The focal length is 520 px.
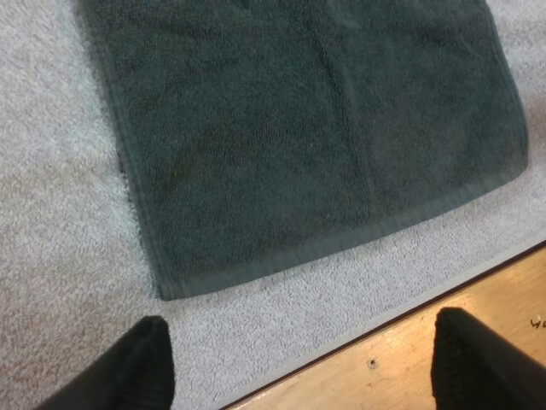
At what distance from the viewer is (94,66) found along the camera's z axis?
27.4cm

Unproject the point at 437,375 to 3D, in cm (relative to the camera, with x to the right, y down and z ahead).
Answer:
(2.9, 3.1, 10.0)

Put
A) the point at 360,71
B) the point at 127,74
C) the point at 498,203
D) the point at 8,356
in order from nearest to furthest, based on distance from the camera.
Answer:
the point at 8,356
the point at 127,74
the point at 360,71
the point at 498,203

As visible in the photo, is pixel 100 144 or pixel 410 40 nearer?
pixel 100 144

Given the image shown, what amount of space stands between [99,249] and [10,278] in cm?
4.2

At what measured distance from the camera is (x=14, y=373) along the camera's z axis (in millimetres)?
247

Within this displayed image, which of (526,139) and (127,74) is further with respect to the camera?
(526,139)

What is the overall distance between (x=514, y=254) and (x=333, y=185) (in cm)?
16.1

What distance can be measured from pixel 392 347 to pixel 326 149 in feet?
0.444

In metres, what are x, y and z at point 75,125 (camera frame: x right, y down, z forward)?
(-0.107, -0.045, 0.268)

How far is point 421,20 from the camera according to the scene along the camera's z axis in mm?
367

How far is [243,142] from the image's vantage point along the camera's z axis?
30.4cm

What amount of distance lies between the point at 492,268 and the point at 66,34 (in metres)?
0.315

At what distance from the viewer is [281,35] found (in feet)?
1.050

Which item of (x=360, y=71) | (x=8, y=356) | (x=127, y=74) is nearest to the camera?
(x=8, y=356)

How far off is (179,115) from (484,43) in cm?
24.3

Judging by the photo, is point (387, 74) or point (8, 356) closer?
point (8, 356)

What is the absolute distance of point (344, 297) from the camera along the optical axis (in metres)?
0.327

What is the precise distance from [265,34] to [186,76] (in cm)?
5.8

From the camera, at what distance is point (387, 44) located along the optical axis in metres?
0.353

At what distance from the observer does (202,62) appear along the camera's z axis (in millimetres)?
298

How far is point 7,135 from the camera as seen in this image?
0.834 ft

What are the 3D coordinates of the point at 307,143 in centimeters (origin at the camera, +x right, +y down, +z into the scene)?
(1.5, -4.4, 32.2)
